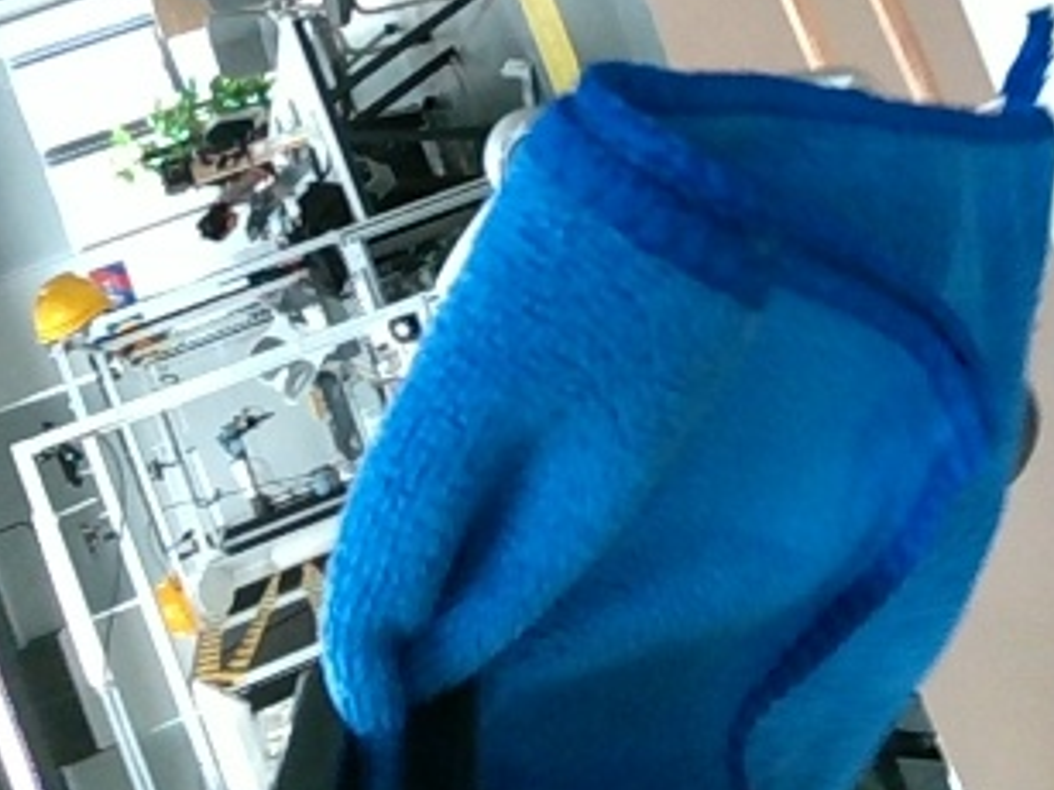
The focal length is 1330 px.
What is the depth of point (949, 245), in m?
0.15
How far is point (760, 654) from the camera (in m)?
0.16
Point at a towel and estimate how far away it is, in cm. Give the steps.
Pixel: (678, 496)
Edge pixels: (343, 542), (985, 552)
Apparent size = sqrt((985 - 343)^2 + (552 - 542)^2) = 642 px
Physical size ≈ 7.9 cm
Distance from the camera = focal length * physical size / apparent size = 1330 * 7.9 / 642 = 16.4 cm
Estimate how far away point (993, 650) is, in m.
0.97
